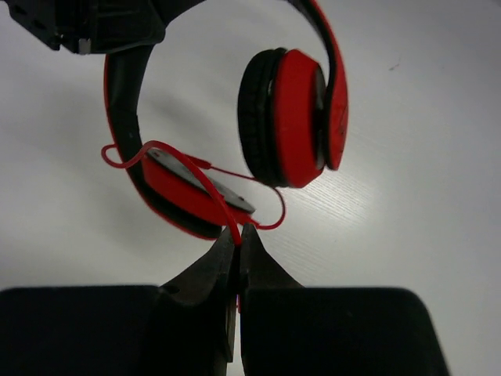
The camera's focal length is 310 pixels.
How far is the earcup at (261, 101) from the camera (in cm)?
18.0
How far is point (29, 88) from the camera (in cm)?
37.6
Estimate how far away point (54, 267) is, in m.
0.36
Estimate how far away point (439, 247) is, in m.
0.43
